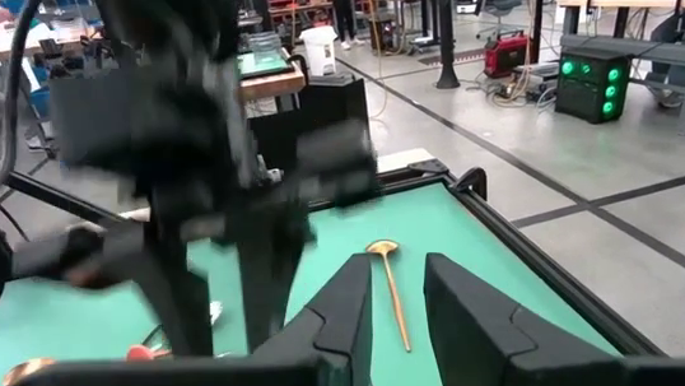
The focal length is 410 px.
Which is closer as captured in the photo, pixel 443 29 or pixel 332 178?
pixel 332 178

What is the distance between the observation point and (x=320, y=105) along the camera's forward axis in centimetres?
273.4

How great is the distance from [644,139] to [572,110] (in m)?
0.655

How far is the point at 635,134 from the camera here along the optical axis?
288.6cm

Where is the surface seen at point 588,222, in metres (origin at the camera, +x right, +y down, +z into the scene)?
(1.244, 0.148, 2.042)

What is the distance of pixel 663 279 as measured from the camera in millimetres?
1623

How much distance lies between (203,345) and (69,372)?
17.4cm

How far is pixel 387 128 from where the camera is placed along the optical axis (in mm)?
3685

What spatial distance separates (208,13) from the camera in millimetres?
190

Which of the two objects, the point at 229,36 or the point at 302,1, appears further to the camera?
the point at 302,1

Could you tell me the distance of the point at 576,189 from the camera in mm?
2347

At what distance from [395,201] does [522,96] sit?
3745 millimetres

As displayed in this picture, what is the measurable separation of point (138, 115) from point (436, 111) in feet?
13.042

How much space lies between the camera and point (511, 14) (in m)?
5.438

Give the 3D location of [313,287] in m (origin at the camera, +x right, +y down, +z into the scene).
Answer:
(-0.037, 0.124, 0.542)

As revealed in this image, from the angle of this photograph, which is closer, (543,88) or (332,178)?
(332,178)

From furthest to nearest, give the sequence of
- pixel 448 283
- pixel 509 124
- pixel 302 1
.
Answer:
pixel 302 1, pixel 509 124, pixel 448 283

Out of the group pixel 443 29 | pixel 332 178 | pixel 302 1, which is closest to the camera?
pixel 332 178

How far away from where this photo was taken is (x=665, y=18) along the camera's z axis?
3.183 metres

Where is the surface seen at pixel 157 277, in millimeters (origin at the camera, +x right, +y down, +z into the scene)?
(-84, 38, 189)

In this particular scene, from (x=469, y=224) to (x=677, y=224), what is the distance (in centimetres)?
192.5

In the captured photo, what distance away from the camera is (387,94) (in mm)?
4649

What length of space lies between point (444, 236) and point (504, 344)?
1.832 ft
